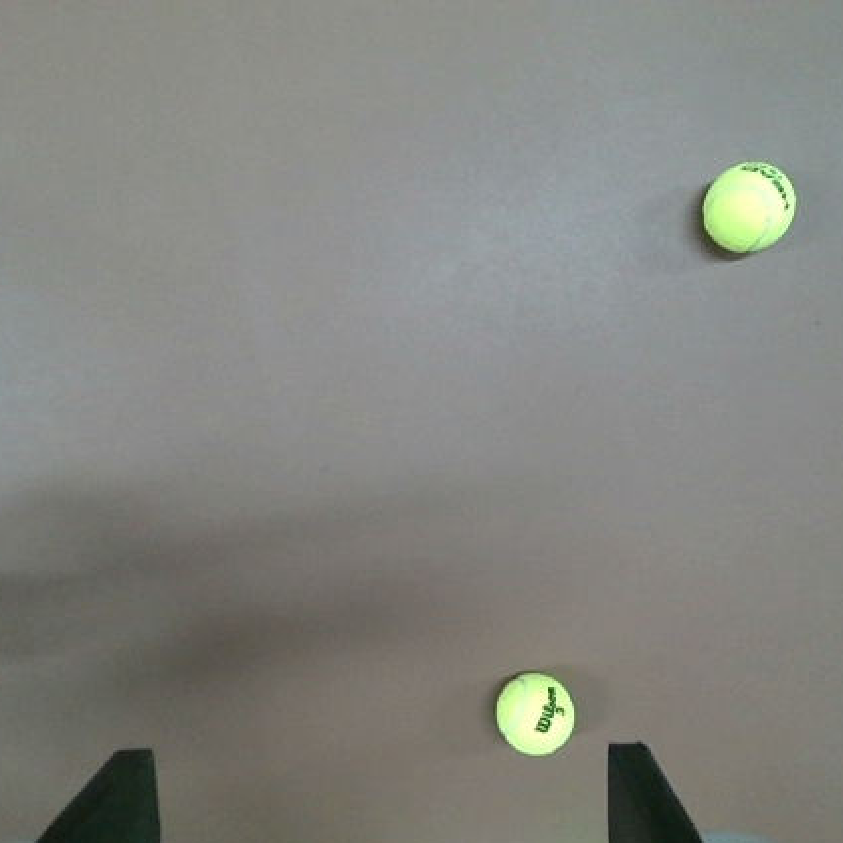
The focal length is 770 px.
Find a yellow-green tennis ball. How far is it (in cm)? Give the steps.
Position in the image: (749, 208)
Opposite edges: (703, 207), (794, 207)
Span in pixels = 794 − 703 = 91 px
Physical span ≈ 6.6 cm
Distance = focal length × physical span / span in pixels = 770 × 6.6 / 91 = 55.8 cm
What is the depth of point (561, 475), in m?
0.663
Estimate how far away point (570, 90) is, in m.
0.609
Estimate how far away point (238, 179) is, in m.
0.627
